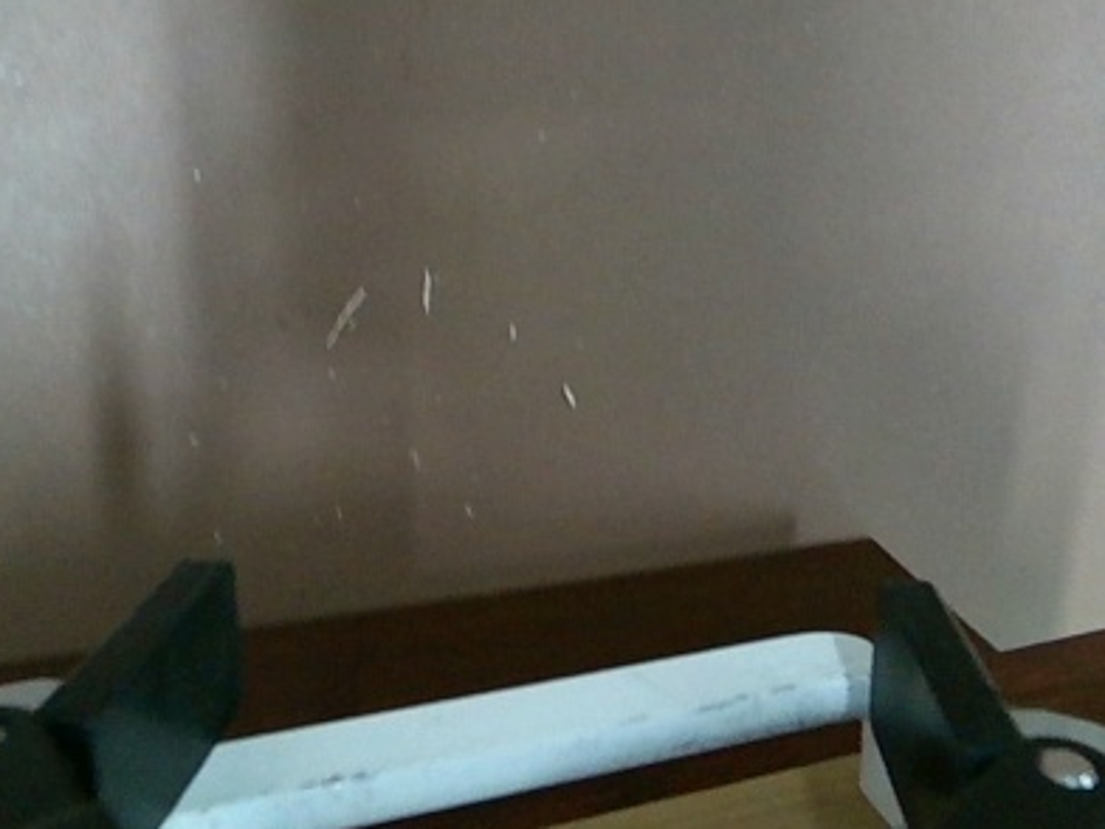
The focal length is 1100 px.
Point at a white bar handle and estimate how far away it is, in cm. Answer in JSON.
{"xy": [525, 726], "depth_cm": 21.6}
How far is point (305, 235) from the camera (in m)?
0.267
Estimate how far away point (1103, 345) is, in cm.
34.9
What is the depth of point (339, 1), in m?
0.255
